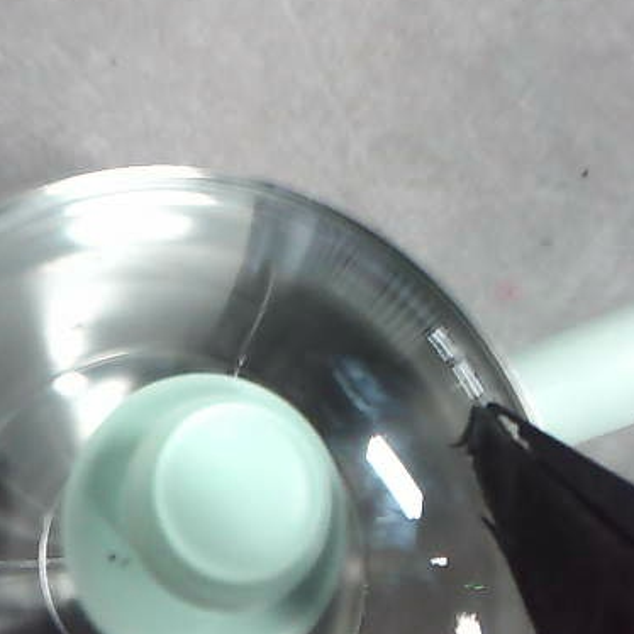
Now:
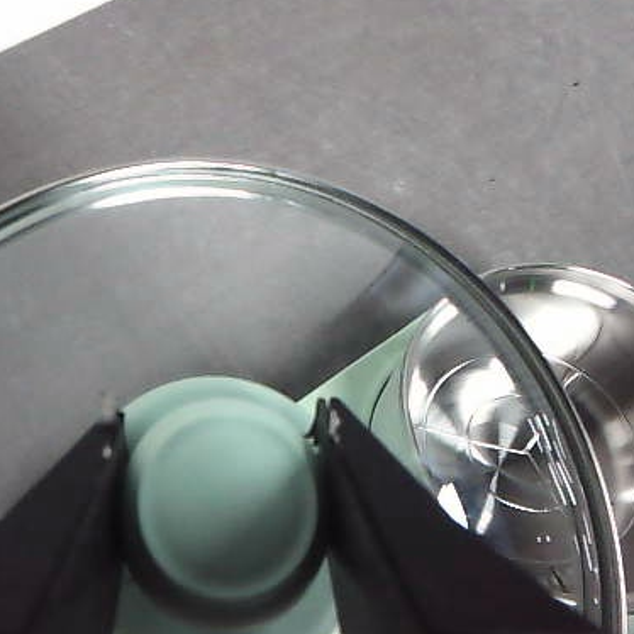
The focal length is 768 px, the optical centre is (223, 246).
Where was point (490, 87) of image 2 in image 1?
out of view
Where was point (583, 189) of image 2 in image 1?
[248, 58]
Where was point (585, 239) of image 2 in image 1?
[258, 131]
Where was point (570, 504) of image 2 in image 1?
moved
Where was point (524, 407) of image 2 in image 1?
moved
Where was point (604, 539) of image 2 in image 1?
moved
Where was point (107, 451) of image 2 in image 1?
on the gripper
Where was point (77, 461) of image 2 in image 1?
on the gripper
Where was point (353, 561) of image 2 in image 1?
on the gripper
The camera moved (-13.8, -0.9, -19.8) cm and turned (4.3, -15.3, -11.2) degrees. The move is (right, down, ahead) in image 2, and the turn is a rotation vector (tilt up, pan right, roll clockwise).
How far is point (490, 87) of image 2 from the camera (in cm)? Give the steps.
Same point in image 1: out of view, so can't triangulate
Estimated depth ≈ 61.8 cm
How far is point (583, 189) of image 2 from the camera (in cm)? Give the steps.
Same point in image 1: (248, 58)
Lens distortion: small
Without the rotation = (248, 58) rotated by (-4.3, 15.3, 11.2) degrees = (490, 139)
Disparity in x = 490 − 583 = -93 px
Pixels from centre = 490 − 223 = 267 px
Depth = (focal length × move right − pixels from centre × move ahead) ÷ disparity = (768 × (-13.8) − 267 × (-19.8)) ÷ (-93) = (-10598.4 − (-5286.6)) ÷ (-93) = -5311.8 ÷ (-93) = 57.1 cm
